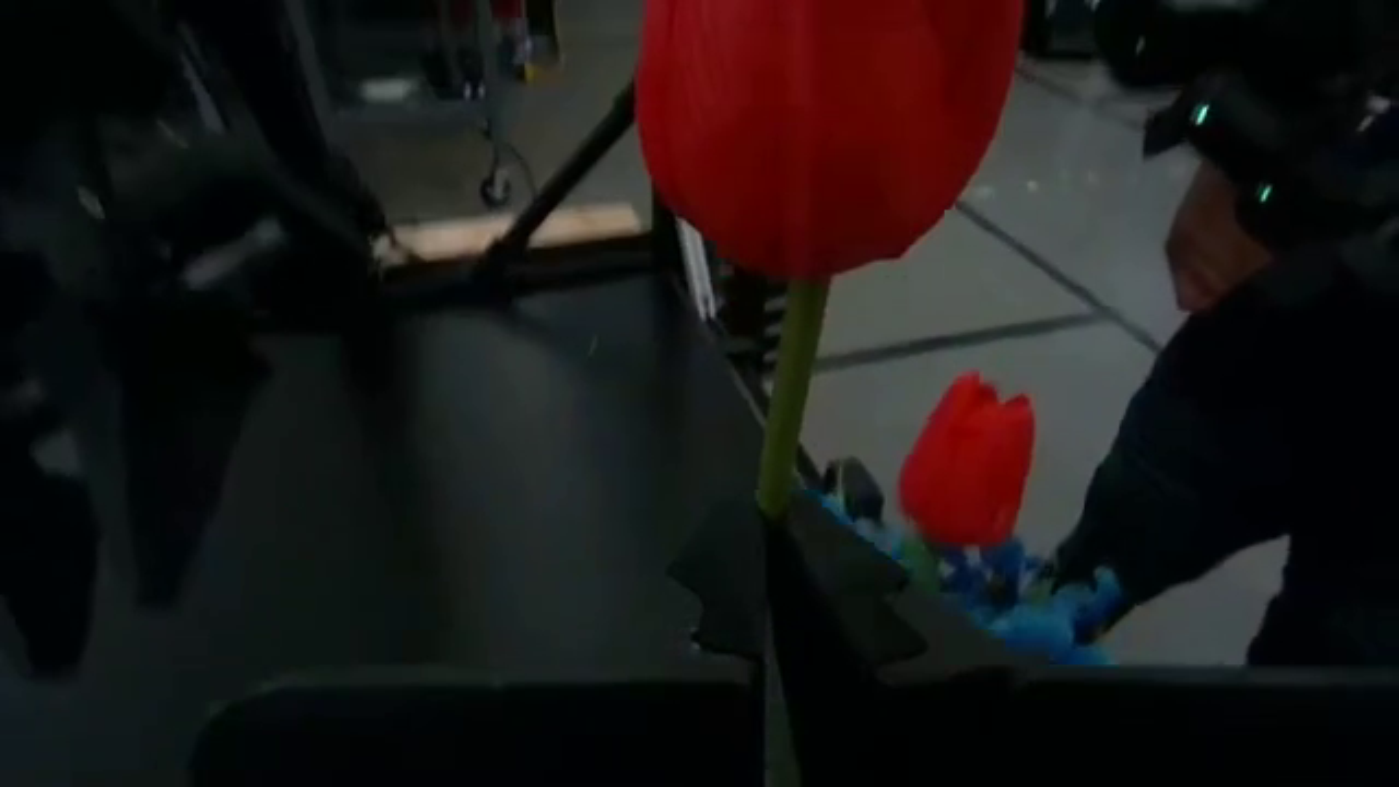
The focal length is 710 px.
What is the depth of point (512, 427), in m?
0.641
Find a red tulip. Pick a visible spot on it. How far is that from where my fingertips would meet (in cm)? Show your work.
Where the fingertips would meet: at (769, 523), depth ≈ 11.0 cm
Red tulip: at (965, 477), depth ≈ 18.2 cm
Ahead = object depth − fingertip depth = 18.2 − 11.0 = 7.2 cm
Right of the fingertips ≈ 5.7 cm
Down from the fingertips ≈ 0.1 cm
Distance = √(ahead² + right² + down²) = √(7.2² + 5.7² + 0.1²) = 9.2 cm
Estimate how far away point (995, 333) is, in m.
2.377
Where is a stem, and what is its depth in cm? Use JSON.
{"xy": [809, 291], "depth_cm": 8.9}
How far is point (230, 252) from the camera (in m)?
0.195
